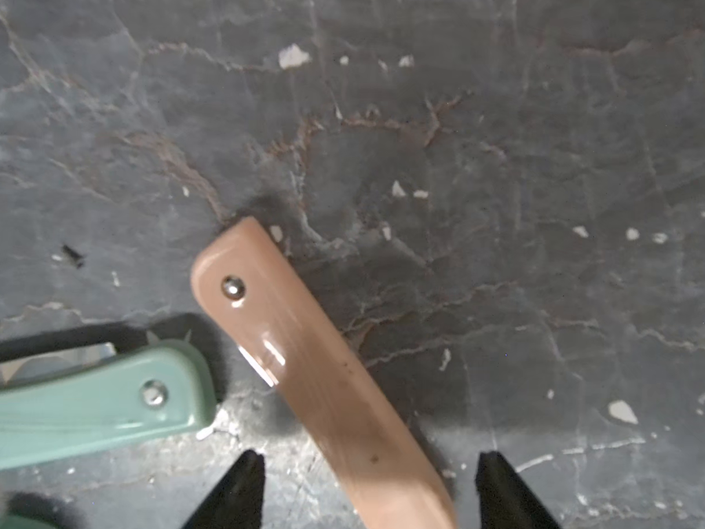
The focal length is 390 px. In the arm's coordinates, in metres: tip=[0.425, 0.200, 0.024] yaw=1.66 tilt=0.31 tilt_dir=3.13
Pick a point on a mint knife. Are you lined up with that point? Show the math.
Mint knife: pixel (21, 420)
Where the gripper would land: (378, 451)
Error right in the image: about -0.086 m
Error up in the image: about 0.012 m
Image right, in the arm's axes = (cos(yaw), sin(yaw)) = (cos(1.66), sin(1.66)) = (-0.089, 0.996)
Image up, in the arm's axes = (-sin(yaw), cos(yaw)) = (-0.996, -0.089)
Move = error right * image right + error up * image up = -0.086 * (-0.089, 0.996) + 0.012 * (-0.996, -0.089) = (-0.004, -0.087) m
Goal = tip + move = (0.425, 0.200) + (-0.004, -0.087) = (0.421, 0.113) m
Distance to move = sqrt((-0.004)^2 + (-0.087)^2) = 0.087 m
Lined up (within 0.02 m)? 0.087 >= 0.02, so no
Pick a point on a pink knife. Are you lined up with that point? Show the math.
Pink knife: pixel (322, 391)
Where the gripper would land: (378, 451)
Error right in the image: about -0.015 m
Error up in the image: about 0.016 m
Image right, in the arm's axes = (cos(yaw), sin(yaw)) = (cos(1.66), sin(1.66)) = (-0.089, 0.996)
Image up, in the arm's axes = (-sin(yaw), cos(yaw)) = (-0.996, -0.089)
Move = error right * image right + error up * image up = -0.015 * (-0.089, 0.996) + 0.016 * (-0.996, -0.089) = (-0.015, -0.016) m
Goal = tip + move = (0.425, 0.200) + (-0.015, -0.016) = (0.410, 0.184) m
Distance to move = sqrt((-0.015)^2 + (-0.016)^2) = 0.022 m
Lined up (within 0.02 m)? 0.022 >= 0.02, so no
